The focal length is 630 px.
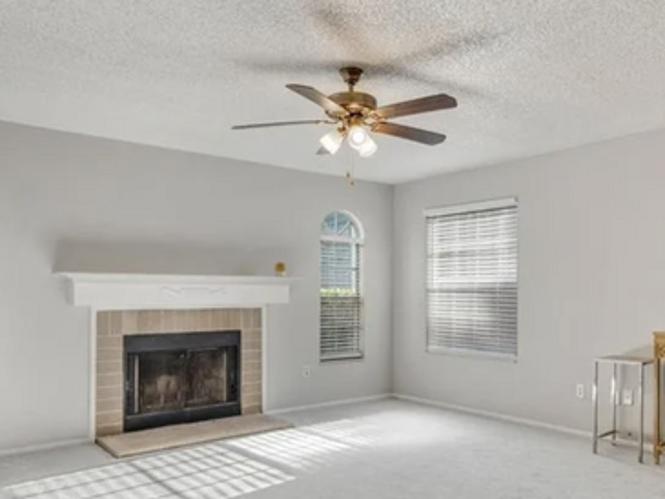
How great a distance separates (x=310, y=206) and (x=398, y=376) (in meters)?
2.13

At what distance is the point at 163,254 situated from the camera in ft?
18.6

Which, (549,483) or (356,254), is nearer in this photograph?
(549,483)

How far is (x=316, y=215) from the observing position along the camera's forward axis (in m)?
6.56

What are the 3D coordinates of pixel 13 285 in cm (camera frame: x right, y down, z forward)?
(-237, 27, 496)

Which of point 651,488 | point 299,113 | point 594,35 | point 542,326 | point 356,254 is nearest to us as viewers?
point 594,35

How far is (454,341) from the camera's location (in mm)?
6336

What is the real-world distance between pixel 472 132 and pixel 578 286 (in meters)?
1.62

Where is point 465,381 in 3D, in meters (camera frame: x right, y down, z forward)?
(1.33, 1.32, 6.15)

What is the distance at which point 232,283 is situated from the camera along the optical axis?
228 inches

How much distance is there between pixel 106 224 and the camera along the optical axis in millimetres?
5393

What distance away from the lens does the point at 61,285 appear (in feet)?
16.9

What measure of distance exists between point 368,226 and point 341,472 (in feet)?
10.7

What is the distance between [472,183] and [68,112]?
11.8 ft

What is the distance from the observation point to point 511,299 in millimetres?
5787

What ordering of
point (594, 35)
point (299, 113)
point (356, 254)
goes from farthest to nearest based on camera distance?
point (356, 254)
point (299, 113)
point (594, 35)

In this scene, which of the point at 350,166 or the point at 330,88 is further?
the point at 350,166

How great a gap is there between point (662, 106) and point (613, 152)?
0.88m

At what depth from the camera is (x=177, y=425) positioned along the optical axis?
219 inches

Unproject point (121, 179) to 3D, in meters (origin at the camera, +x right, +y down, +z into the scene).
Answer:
(-1.75, -0.58, 5.46)

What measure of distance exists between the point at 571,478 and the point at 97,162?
432 centimetres

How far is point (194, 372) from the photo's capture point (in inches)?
228
